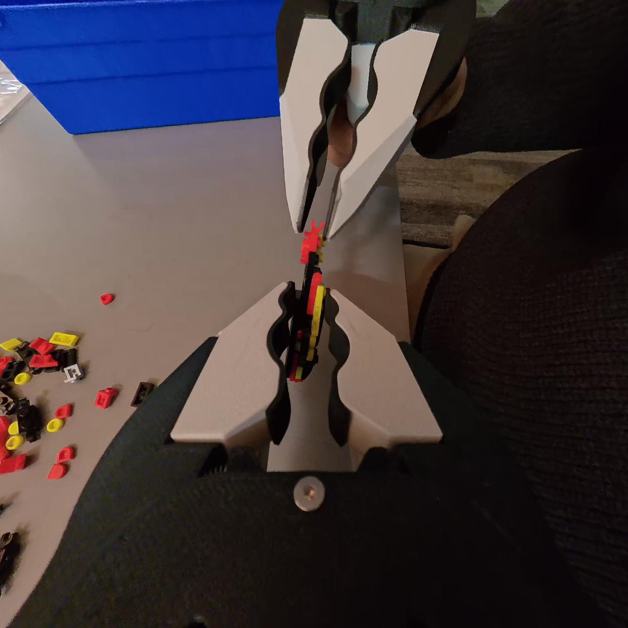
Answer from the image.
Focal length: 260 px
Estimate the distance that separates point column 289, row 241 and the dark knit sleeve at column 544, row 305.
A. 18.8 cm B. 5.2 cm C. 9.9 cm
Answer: A
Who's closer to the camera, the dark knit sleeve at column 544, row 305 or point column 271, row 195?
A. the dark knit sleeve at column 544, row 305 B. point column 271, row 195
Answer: A
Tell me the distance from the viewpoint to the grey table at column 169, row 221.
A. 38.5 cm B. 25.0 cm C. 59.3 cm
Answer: B
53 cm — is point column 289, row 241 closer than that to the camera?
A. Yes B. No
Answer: A
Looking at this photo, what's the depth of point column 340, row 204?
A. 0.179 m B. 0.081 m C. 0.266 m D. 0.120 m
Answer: D
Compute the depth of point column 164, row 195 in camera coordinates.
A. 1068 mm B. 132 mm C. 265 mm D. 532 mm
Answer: C
